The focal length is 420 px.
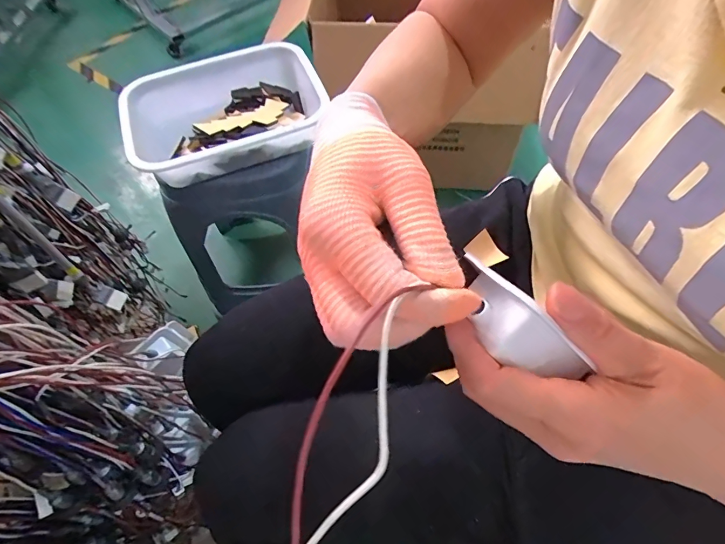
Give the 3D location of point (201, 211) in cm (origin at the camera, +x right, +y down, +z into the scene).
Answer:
(-29.1, -11.0, 76.3)

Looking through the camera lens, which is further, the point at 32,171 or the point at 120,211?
the point at 120,211

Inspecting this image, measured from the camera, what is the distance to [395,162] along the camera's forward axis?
0.638 feet

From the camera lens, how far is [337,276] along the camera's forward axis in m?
0.189

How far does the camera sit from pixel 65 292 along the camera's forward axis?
0.498 metres

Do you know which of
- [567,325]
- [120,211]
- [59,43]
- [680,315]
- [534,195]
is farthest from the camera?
[59,43]

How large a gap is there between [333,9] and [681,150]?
43.89 inches

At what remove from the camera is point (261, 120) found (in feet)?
2.372

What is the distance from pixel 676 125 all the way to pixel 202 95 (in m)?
0.758

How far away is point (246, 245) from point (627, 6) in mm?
1089

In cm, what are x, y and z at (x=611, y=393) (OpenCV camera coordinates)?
(10.3, 5.0, 17.5)

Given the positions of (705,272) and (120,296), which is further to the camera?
(120,296)

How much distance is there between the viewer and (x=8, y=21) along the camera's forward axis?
134.6cm

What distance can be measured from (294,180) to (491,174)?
56.9 cm

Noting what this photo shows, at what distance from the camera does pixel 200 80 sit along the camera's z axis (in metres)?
0.741

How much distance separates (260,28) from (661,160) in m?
1.935

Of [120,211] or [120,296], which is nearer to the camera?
[120,296]

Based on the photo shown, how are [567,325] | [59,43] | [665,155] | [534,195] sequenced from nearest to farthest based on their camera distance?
[567,325]
[665,155]
[534,195]
[59,43]

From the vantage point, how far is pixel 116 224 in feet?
2.373

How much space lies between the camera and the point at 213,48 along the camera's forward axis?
165.7 centimetres

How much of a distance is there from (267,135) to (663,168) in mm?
567

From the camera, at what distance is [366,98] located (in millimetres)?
238

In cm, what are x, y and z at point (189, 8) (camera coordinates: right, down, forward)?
(-71.5, -108.4, 174.2)
